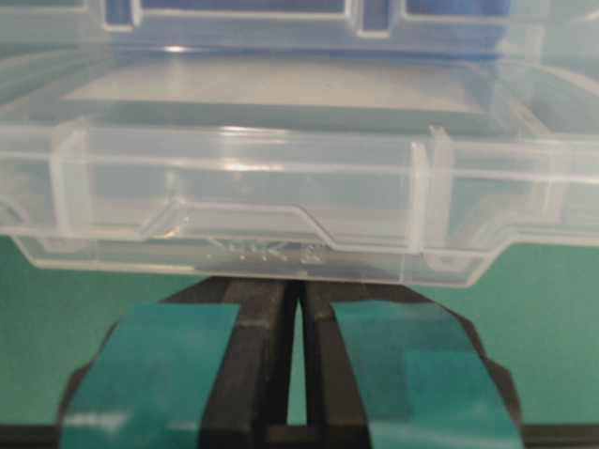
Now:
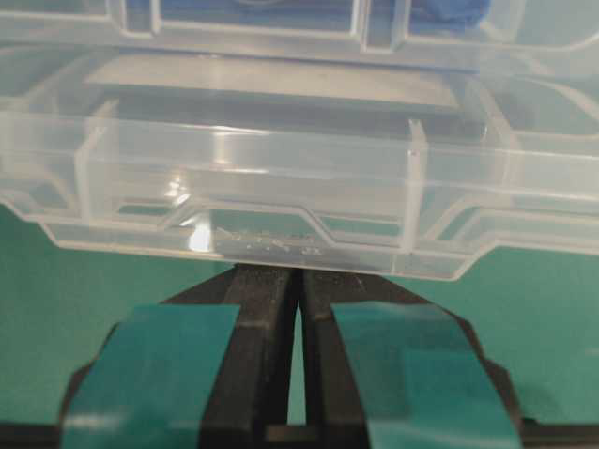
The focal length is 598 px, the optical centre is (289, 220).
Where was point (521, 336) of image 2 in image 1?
[542, 387]
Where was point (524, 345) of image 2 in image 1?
[545, 396]
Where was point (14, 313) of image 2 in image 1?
out of view
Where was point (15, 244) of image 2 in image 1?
out of view
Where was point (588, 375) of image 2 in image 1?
out of view
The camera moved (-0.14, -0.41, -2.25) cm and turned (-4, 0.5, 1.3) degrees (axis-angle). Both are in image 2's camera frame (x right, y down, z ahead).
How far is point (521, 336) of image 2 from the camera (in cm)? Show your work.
In image 1: (542, 387)
Lens distortion: small
Without the rotation = (542, 387) rotated by (4, -0.5, -1.3) degrees = (535, 337)
Disparity in x = 535 − 521 = 14 px
Pixels from centre = 535 − 289 = 246 px
Depth = (focal length × move right − pixels from centre × move ahead) ÷ disparity = (598 × (-0.14) − 246 × (-2.25)) ÷ 14 = (-83.72 − (-553.5)) ÷ 14 = 469.78 ÷ 14 = 33.6 cm
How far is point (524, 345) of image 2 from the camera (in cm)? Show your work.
In image 1: (545, 396)
Lens distortion: small
Without the rotation = (545, 396) rotated by (4, -0.5, -1.3) degrees = (538, 345)
Disparity in x = 538 − 524 = 14 px
Pixels from centre = 538 − 289 = 249 px
Depth = (focal length × move right − pixels from centre × move ahead) ÷ disparity = (598 × (-0.14) − 249 × (-2.25)) ÷ 14 = (-83.72 − (-560.25)) ÷ 14 = 476.53 ÷ 14 = 34.0 cm
